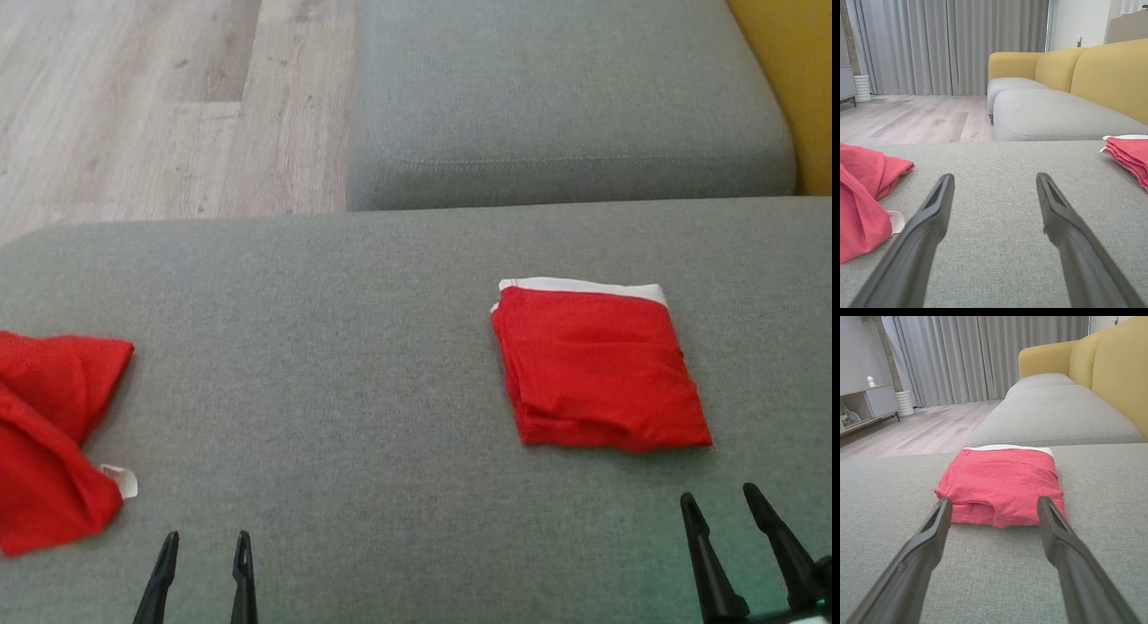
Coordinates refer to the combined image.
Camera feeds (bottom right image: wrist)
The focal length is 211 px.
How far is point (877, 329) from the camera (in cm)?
274.7
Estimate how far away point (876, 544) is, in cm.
25.5
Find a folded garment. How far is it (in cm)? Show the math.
Location: (1001, 485)
Edge pixels: (935, 491), (1058, 481)
Size in the image = sqrt((1058 - 935)^2 + (491 - 481)^2) = 123 px
Real size: about 15.6 cm
Distance = focal length * real size / size in the image = 211 * 15.6 / 123 = 26.8 cm
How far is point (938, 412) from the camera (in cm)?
323.7
